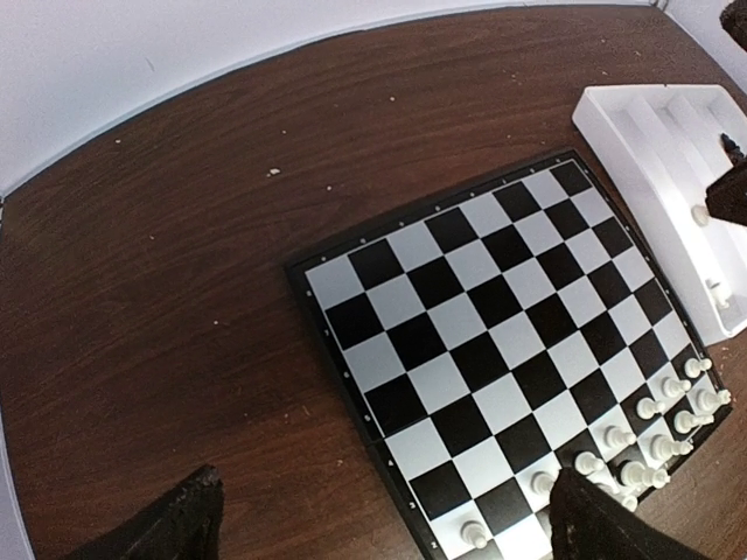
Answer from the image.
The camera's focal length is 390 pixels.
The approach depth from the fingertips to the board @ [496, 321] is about 17.2 cm.
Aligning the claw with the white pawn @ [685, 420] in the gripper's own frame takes 22.6 cm to the right and 9.5 cm down.
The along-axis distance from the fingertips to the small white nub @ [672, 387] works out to 12.4 cm.
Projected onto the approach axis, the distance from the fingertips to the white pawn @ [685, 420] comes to 10.5 cm.
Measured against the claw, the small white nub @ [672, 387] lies right.
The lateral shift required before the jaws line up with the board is 7.6 cm to the right.
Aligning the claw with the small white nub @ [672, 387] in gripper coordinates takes 21.6 cm to the right and 7.7 cm down.
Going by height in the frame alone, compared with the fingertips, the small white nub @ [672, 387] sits higher.
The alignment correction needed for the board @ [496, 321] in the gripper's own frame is 7.6 cm to the right and 4.2 cm down.
